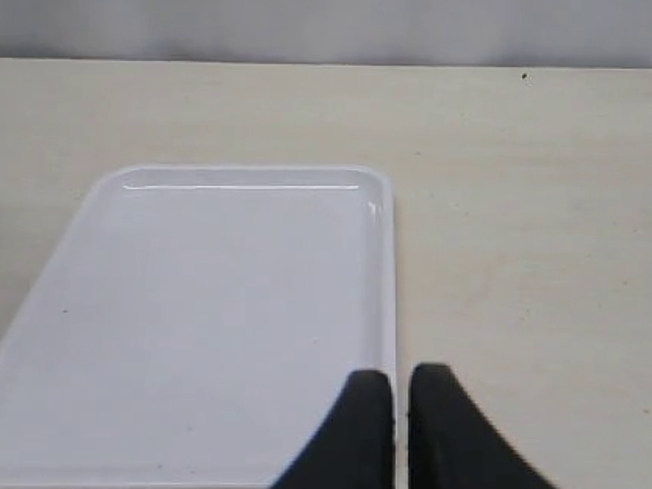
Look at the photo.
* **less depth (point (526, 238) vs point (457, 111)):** point (526, 238)
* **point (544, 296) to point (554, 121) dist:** 0.211 m
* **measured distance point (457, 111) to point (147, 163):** 0.234 m
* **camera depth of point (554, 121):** 0.572 m
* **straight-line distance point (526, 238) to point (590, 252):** 0.037 m
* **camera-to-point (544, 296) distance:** 0.408 m
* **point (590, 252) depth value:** 0.439 m
